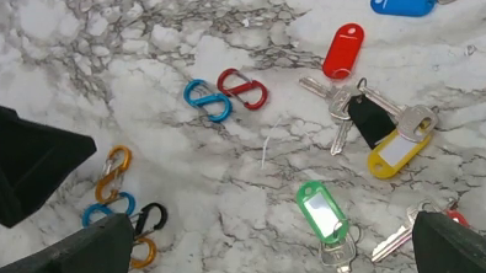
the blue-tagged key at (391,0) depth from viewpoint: 0.357m
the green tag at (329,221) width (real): 0.022m
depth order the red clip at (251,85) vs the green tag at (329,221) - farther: The red clip
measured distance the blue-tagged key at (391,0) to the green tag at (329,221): 0.170m
